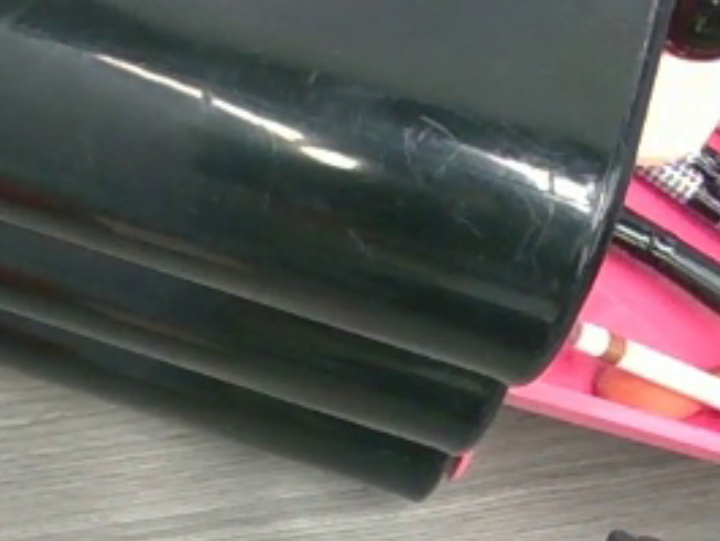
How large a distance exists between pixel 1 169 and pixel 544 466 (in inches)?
8.76

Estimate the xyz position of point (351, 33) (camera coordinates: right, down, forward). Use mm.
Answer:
(-2, -41, 214)

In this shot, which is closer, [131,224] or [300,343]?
[131,224]

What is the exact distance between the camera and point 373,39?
0.214m

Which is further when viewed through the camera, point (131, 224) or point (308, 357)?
point (308, 357)

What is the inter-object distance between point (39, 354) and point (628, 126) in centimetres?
18.7

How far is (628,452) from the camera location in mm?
387

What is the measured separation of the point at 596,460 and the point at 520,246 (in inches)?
7.59

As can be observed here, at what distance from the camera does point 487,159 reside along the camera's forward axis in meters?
0.209

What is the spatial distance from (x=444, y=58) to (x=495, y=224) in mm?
31

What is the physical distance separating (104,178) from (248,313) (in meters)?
0.064

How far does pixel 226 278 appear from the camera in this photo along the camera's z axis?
22.5 centimetres

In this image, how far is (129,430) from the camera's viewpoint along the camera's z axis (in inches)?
14.46

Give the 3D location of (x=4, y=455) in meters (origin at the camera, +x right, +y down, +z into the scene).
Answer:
(-0.112, 0.058, 0.358)

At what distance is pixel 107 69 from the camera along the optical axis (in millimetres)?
209

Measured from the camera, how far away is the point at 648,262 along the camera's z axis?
0.327m

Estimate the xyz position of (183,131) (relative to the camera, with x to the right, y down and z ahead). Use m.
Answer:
(-0.031, -0.024, 0.210)

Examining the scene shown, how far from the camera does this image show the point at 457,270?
0.698ft

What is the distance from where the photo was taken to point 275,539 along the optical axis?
14.15 inches

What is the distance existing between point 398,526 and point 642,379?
3.95 inches
